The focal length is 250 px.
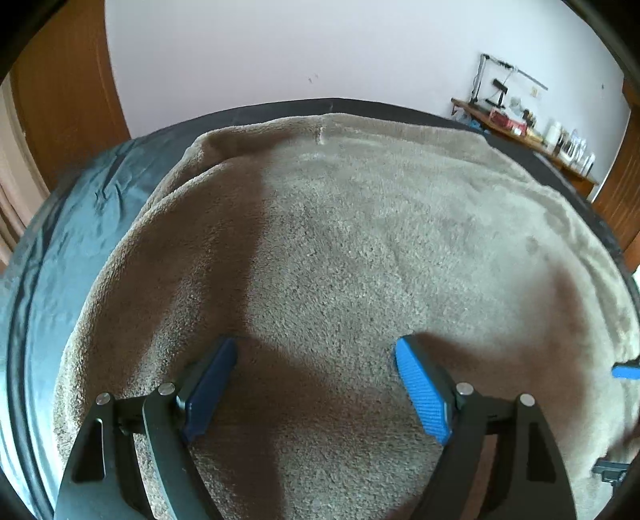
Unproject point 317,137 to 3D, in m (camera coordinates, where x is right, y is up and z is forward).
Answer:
(0.004, 0.144, 0.229)

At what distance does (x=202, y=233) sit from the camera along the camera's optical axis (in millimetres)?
135

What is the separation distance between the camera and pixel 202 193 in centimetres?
14.6

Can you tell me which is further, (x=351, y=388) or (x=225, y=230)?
(x=225, y=230)

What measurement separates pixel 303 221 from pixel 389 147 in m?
0.143

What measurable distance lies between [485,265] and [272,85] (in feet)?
5.059

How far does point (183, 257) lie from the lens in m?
0.122

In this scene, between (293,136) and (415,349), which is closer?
(415,349)

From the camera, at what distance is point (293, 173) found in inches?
7.68

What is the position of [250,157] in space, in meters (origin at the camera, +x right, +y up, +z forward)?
(-0.059, 0.111, 0.209)

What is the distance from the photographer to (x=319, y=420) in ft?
0.303

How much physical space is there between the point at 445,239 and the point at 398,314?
74 mm

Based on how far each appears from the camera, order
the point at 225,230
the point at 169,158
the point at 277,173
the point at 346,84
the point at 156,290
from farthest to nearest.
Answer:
1. the point at 346,84
2. the point at 169,158
3. the point at 277,173
4. the point at 225,230
5. the point at 156,290

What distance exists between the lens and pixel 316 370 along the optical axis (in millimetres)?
106

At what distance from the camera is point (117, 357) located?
0.079 meters

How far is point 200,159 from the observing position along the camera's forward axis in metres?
0.164

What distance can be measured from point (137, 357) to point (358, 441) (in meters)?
0.104

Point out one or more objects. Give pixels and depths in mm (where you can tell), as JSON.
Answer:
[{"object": "bed", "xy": [60, 248]}, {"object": "towel", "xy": [360, 260], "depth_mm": 142}, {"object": "shelf", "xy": [530, 140]}]
